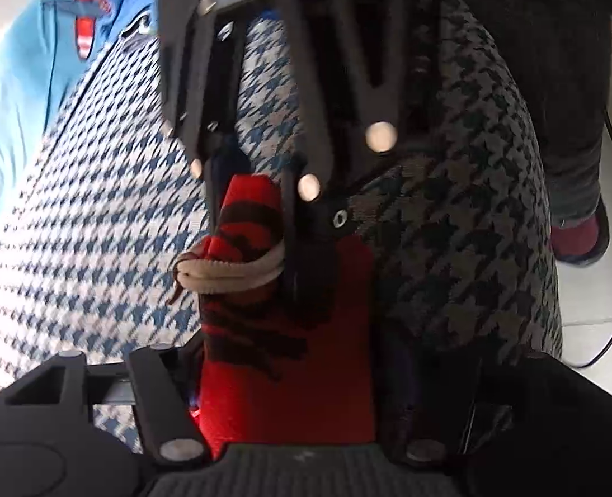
* **pixel x=601, y=343 camera distance:** 0.627 m.
* **depth to pixel x=148, y=365:** 0.100 m.
* **depth reading for pixel x=187, y=229:** 0.283 m.
* **pixel x=303, y=268 z-depth:** 0.134 m.
* **greater camera distance (pixel x=347, y=34, pixel x=37, y=384):** Pixel x=347, y=34.
